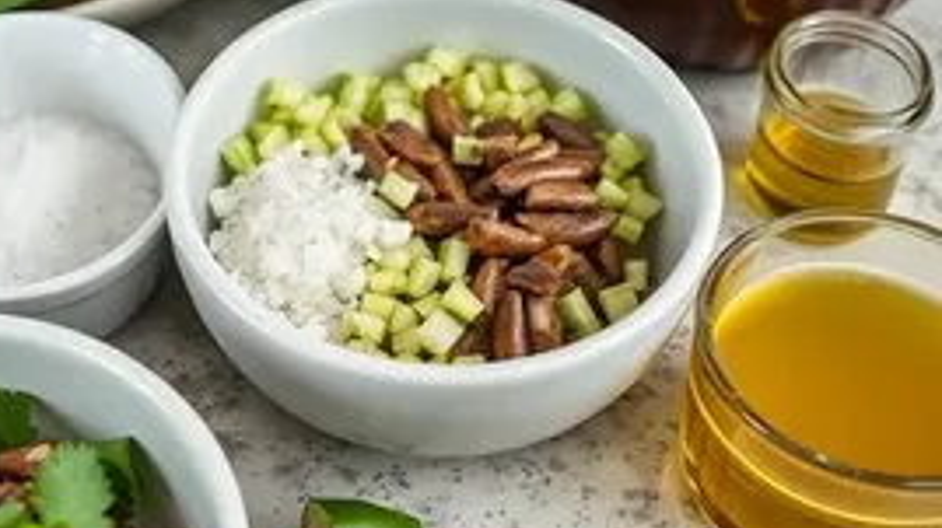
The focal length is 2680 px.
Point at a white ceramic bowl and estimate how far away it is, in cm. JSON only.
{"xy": [414, 386], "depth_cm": 58.1}
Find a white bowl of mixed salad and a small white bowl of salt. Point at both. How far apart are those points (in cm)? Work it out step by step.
White bowl of mixed salad: pixel (442, 211), depth ≈ 62.9 cm
Small white bowl of salt: pixel (12, 169), depth ≈ 65.1 cm
Offset in the image plane ≈ 10.4 cm
Depth offset = 65.1 − 62.9 = 2.2 cm
Straight-line distance = √(offset in the image plane² + depth offset²) = √(10.4² + 2.2²) = 10.6 cm
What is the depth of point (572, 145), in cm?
64.4
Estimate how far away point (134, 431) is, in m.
0.586
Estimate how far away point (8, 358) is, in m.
0.593
